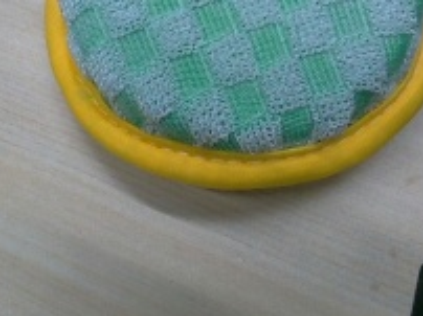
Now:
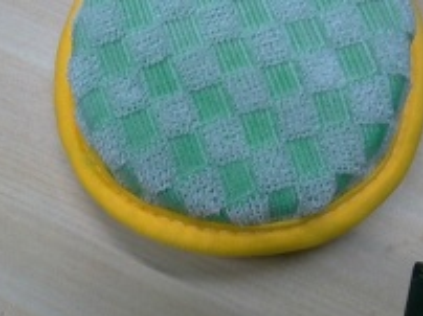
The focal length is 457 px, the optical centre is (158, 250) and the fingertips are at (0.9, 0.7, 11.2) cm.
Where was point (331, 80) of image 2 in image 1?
out of view
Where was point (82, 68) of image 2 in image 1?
out of view
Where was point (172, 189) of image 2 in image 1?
[176, 113]
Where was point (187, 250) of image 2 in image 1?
[193, 184]
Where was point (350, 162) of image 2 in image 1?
[370, 77]
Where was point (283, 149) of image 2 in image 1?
[296, 66]
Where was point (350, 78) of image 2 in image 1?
out of view
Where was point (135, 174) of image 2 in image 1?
[134, 100]
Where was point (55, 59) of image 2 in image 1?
out of view
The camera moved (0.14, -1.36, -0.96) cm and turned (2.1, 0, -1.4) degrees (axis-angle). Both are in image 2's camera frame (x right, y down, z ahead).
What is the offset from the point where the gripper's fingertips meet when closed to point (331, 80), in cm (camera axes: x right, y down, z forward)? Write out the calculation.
In image 1: out of view, so can't triangulate
Depth ≈ 12.7 cm
Right of the camera = (x − centre x) × depth / focal length = (331 − 158) × 12.7 / 457 = 4.8 cm
Down from the camera = (y − centre y) × depth / focal length = (80 − 250) × 12.7 / 457 = -4.7 cm
Offset = (right, down, depth) − fingertips = (4.8, -4.7, 12.7) − (0.9, 0.7, 11.2) = (3.9, -5.4, 1.5) cm
Between the fingers? no
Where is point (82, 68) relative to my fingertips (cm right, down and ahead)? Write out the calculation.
In image 1: out of view, so can't triangulate
Depth ≈ 13.6 cm
Right of the camera = (x − centre x) × depth / focal length = (82 − 158) × 13.6 / 457 = -2.3 cm
Down from the camera = (y − centre y) × depth / focal length = (68 − 250) × 13.6 / 457 = -5.4 cm
Offset = (right, down, depth) − fingertips = (-2.3, -5.4, 13.6) − (0.9, 0.7, 11.2) = (-3.2, -6.1, 2.4) cm
Between the fingers? no
